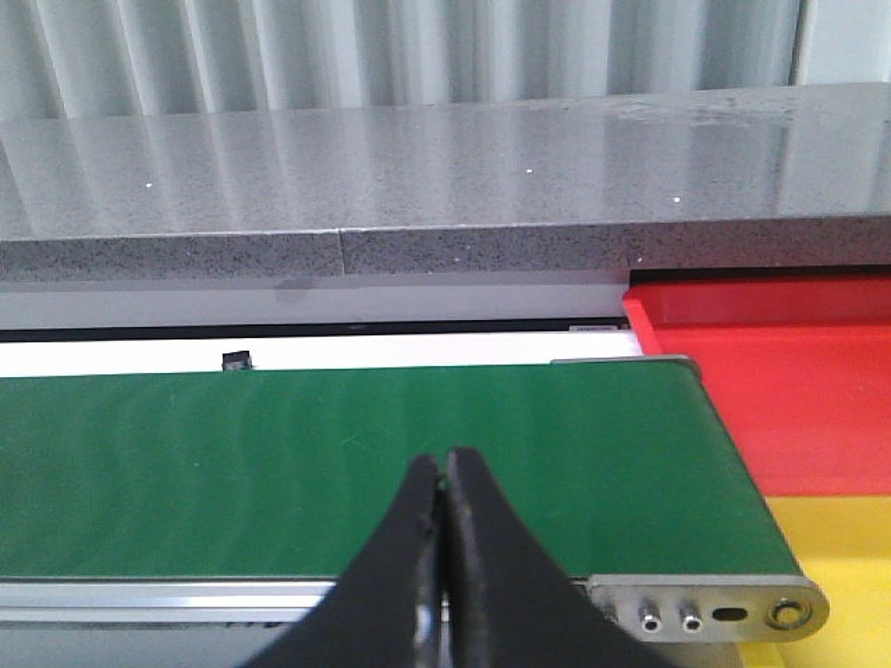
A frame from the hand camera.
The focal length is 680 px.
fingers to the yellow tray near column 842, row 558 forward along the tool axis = 16.9 cm
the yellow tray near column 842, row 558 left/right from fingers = 18.5 cm right
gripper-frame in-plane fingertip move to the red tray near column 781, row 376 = 22.6 cm right / 13.1 cm down
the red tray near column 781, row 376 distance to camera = 47.0 cm
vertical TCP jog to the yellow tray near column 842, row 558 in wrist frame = 15.0 cm down
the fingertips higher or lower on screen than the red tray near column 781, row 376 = lower
